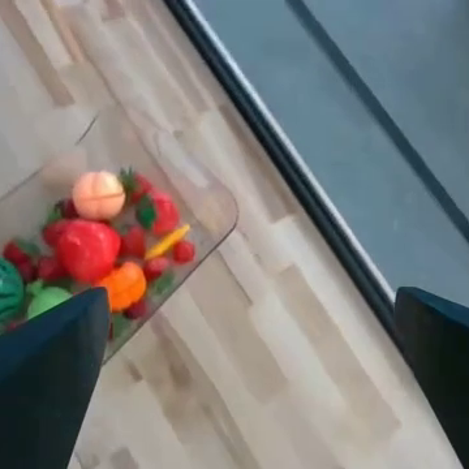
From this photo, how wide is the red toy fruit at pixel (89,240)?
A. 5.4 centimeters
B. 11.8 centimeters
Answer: A.
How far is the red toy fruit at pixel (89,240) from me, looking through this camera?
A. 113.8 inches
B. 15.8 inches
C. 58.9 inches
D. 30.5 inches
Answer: B.
